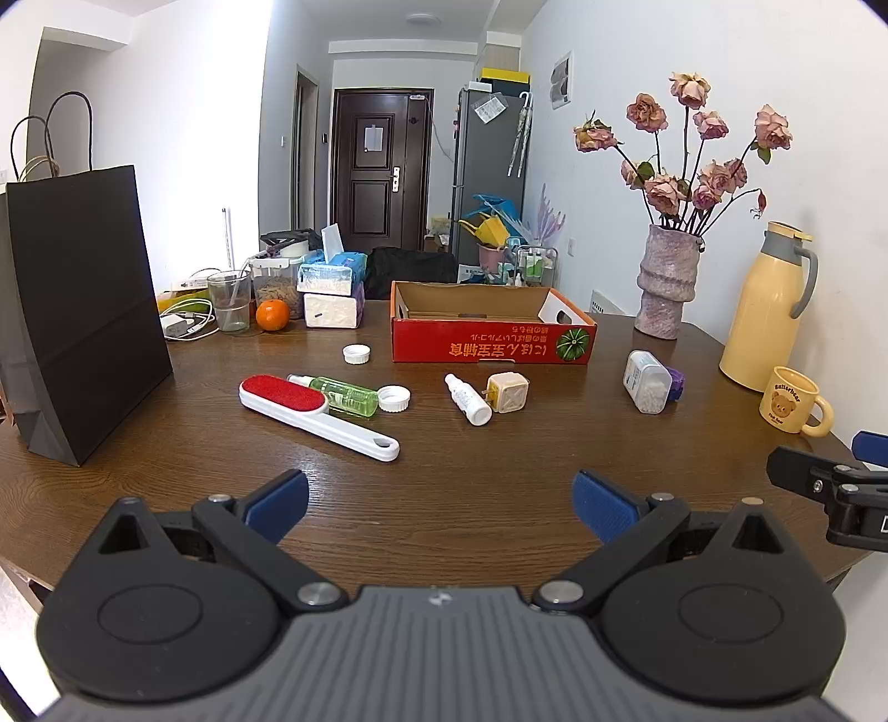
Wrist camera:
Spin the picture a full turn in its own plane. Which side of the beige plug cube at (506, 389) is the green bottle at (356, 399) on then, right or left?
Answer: left
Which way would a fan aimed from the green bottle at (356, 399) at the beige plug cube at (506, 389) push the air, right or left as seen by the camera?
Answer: right
